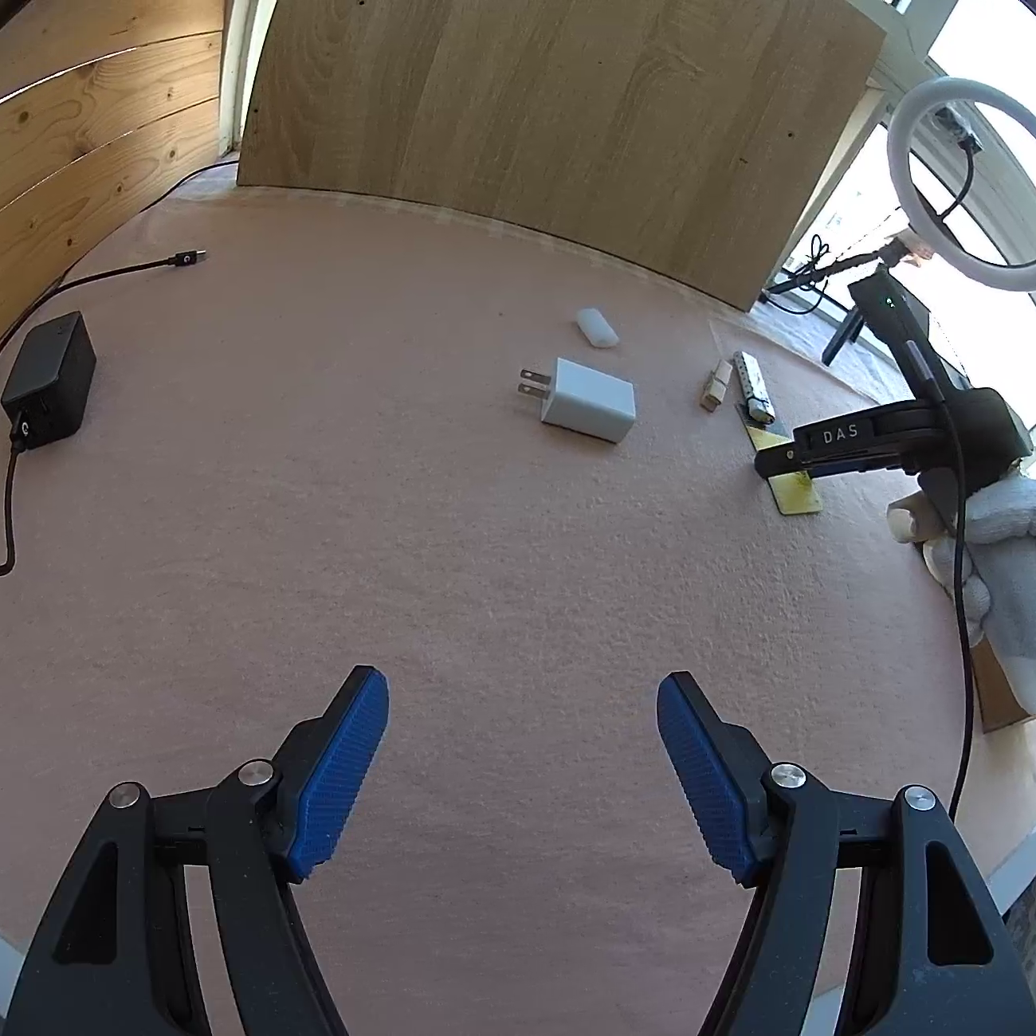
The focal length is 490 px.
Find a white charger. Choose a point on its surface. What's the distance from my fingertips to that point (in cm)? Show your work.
Where the fingertips would meet: at (522, 671), depth ≈ 13.1 cm
White charger: at (584, 401), depth ≈ 24.5 cm
Forward = object depth - fingertip depth = 24.5 - 13.1 = 11.4 cm
Right of the fingertips ≈ 3.2 cm
Down from the fingertips ≈ -10.8 cm
Total distance = √(forward² + right² + down²) = √(11.4² + 3.2² + (-10.8)²) = 16.0 cm
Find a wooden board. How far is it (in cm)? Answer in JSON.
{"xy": [664, 135], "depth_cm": 31.4}
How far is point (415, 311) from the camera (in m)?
0.279
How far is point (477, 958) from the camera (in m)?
0.127
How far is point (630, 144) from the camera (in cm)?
32.5
